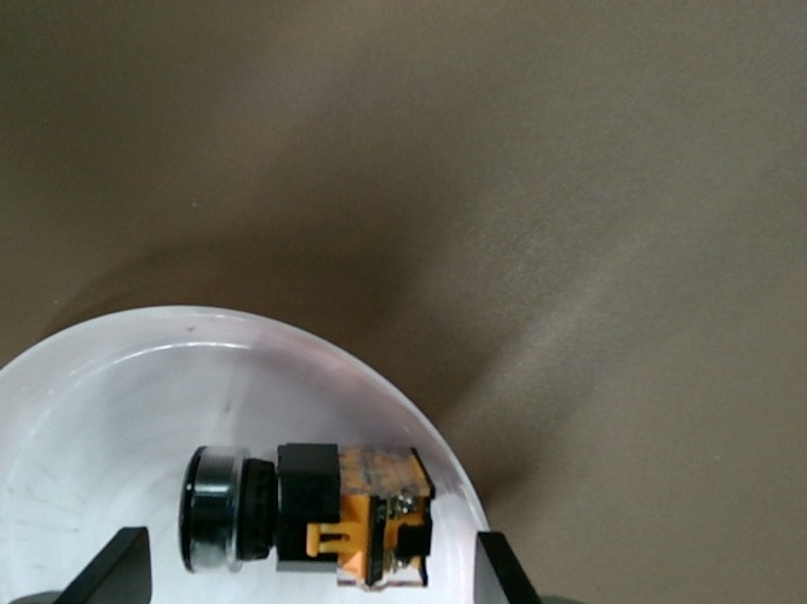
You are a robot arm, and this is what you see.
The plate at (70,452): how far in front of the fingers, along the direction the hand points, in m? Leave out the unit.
0.022
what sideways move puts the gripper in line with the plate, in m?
left 0.084
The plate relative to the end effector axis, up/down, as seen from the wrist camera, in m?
up 0.021
